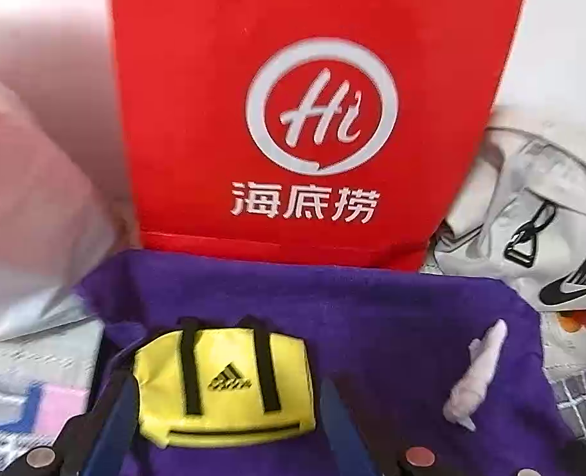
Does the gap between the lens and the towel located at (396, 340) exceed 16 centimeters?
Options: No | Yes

Yes

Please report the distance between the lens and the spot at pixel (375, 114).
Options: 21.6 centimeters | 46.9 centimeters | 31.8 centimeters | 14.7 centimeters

21.6 centimeters

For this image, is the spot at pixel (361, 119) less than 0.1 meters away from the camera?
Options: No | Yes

No

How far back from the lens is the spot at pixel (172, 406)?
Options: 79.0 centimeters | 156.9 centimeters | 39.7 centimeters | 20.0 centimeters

20.0 centimeters

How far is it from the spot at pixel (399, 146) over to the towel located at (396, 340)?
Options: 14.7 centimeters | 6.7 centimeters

14.7 centimeters

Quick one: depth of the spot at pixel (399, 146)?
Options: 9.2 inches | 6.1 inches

9.2 inches

